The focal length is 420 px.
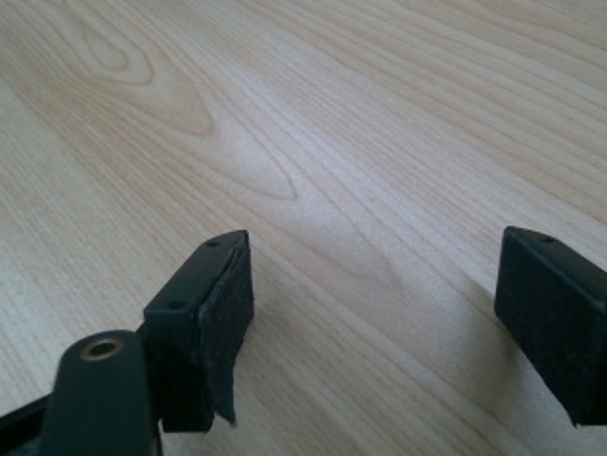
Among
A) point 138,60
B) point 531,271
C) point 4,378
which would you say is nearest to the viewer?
point 531,271

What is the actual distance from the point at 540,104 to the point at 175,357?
140 millimetres

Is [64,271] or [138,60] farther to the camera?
[138,60]

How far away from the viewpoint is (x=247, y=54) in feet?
0.53

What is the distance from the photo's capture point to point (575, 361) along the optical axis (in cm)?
6.3

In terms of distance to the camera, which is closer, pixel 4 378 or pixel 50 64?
pixel 4 378

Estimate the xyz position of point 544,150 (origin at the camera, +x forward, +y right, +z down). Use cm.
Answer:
(12.8, 7.8, -2.5)

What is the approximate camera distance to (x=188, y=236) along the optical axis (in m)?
0.12

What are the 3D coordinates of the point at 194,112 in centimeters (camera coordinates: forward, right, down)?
(14.8, -3.7, -4.0)

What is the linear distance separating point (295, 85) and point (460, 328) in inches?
3.95

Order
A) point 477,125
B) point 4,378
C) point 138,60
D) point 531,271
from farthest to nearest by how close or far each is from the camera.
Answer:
point 138,60, point 477,125, point 4,378, point 531,271

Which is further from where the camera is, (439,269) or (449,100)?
(449,100)

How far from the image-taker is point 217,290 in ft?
0.23

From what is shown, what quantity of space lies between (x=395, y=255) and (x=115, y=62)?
130 mm

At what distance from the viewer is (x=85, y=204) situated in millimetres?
131

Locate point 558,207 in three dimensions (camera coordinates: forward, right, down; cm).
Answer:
(11.7, 7.6, -0.6)

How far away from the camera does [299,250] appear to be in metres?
0.12

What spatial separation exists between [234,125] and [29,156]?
2.60 inches

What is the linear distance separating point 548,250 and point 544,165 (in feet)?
0.21

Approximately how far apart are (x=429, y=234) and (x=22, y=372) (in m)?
0.11

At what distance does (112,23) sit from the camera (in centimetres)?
17.7

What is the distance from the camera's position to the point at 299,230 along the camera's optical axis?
0.12 m

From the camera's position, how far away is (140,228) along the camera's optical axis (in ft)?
0.41
